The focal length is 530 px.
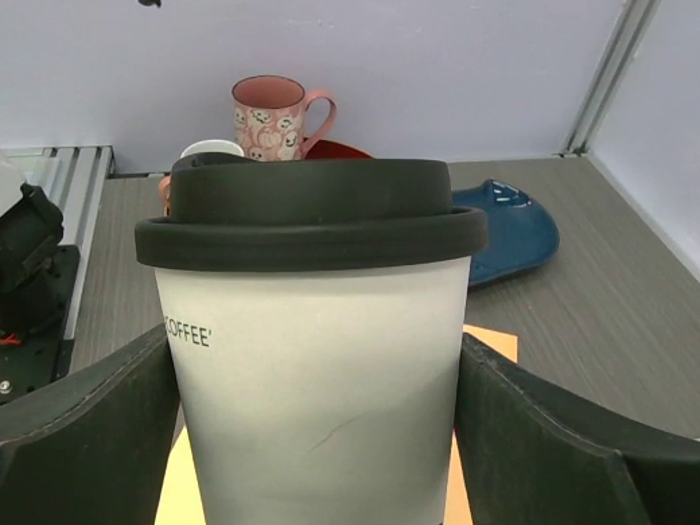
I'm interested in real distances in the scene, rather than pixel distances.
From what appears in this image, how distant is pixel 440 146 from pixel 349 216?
77.7 cm

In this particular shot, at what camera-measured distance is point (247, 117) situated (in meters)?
0.613

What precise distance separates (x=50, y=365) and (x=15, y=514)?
464 millimetres

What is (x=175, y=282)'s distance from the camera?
109 millimetres

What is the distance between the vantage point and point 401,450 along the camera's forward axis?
0.373 ft

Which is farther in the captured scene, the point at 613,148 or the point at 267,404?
the point at 613,148

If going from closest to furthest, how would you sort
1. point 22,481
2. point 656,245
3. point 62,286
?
point 22,481
point 62,286
point 656,245

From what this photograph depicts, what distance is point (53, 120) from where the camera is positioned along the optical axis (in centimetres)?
69.1

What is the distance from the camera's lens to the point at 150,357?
0.116m

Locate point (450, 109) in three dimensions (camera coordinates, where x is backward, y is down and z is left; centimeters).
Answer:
(-80.4, -22.8, -14.9)

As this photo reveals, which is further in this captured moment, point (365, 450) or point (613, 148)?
point (613, 148)

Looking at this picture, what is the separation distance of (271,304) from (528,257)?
55.1cm

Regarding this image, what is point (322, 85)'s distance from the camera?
2.411 feet

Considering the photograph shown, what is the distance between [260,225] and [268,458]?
49 mm

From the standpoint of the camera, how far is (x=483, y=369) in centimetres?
11.6

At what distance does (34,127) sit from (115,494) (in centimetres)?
74.2

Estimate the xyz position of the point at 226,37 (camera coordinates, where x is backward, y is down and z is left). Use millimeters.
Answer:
(-665, -284, 156)

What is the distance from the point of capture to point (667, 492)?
55 mm

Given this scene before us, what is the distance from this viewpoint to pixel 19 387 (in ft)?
1.454

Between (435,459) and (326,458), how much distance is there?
3.0 centimetres

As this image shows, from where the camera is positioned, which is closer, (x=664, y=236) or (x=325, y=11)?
(x=325, y=11)

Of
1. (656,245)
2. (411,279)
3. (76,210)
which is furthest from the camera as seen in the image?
(656,245)

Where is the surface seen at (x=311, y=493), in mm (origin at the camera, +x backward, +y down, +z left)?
(-110, 49, 8)
